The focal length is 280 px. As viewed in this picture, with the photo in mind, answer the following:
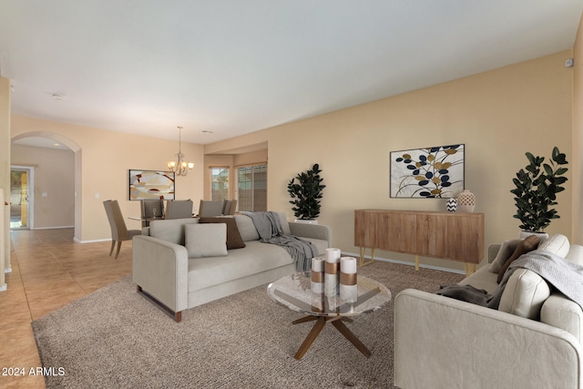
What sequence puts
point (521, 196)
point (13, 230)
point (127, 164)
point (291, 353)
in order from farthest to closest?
point (13, 230) → point (127, 164) → point (521, 196) → point (291, 353)

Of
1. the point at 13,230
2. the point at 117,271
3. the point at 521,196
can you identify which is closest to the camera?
the point at 521,196

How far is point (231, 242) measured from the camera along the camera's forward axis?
318 centimetres

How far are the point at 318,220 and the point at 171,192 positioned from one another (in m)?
4.51

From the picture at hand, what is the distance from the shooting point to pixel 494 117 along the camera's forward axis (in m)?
3.59

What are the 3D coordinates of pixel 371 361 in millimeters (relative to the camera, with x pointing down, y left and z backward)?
(1063, -508, -1808)

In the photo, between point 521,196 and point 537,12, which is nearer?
point 537,12

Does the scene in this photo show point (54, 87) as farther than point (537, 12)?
Yes

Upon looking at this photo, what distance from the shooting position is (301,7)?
2330 millimetres

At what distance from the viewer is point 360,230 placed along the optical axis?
4320 mm

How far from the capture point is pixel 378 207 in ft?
15.2

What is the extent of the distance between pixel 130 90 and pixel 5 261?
9.47 feet

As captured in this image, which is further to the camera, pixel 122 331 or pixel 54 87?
pixel 54 87

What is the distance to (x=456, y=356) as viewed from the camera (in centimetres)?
116

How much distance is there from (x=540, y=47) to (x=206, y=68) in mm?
3732

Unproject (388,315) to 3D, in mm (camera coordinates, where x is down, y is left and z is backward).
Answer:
(1051, -841, -2459)

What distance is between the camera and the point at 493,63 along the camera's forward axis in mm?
3396

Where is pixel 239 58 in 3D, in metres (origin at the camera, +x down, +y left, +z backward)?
(-1.53, 0.59, -3.19)

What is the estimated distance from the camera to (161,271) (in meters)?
2.45

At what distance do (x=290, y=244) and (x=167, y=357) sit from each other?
184cm

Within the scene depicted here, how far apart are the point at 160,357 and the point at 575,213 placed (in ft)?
13.0

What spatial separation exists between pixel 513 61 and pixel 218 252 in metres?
4.04

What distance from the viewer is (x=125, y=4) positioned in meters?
2.28
